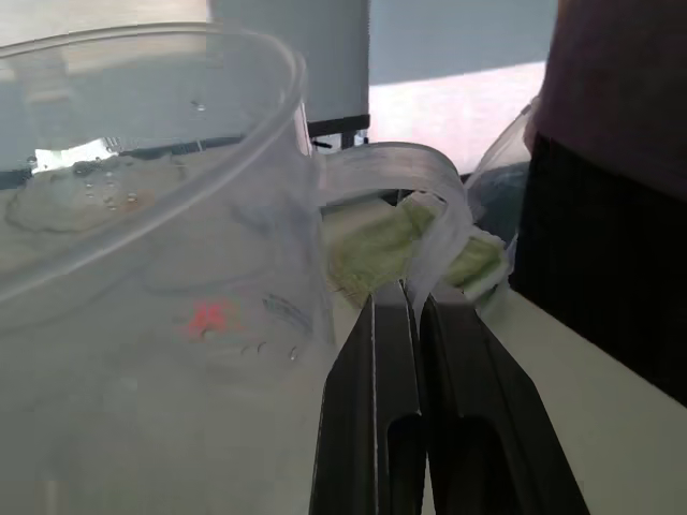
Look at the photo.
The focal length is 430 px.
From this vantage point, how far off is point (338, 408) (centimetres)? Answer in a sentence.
The distance between the camera and point (338, 408) comes out to 6.2 centimeters.

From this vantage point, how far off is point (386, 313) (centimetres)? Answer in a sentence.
Point (386, 313) sits 7.6 centimeters from the camera.

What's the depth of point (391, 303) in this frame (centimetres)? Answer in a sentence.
Measured from the camera, point (391, 303) is 7.9 centimeters away.

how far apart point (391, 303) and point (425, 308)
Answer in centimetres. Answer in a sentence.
Measured point to point, point (391, 303) and point (425, 308) are 0.6 centimeters apart.

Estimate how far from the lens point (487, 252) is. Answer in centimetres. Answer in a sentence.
The distance between the camera and point (487, 252) comes out to 36.9 centimeters.

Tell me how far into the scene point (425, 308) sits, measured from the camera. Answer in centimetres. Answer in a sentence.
In camera coordinates, point (425, 308) has a depth of 7.8 centimeters.

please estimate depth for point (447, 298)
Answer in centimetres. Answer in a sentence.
The camera is separated from point (447, 298) by 7.9 centimeters.

